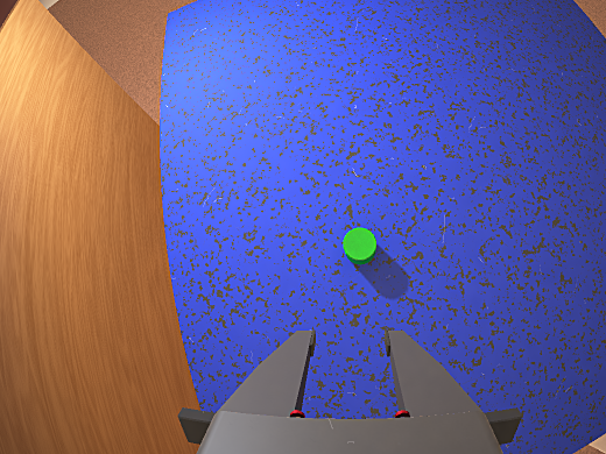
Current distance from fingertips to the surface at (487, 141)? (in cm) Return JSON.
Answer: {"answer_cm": 38.6}
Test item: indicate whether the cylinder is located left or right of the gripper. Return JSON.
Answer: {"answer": "right"}
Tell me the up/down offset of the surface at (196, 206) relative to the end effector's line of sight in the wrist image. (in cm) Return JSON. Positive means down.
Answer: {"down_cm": -3.0}
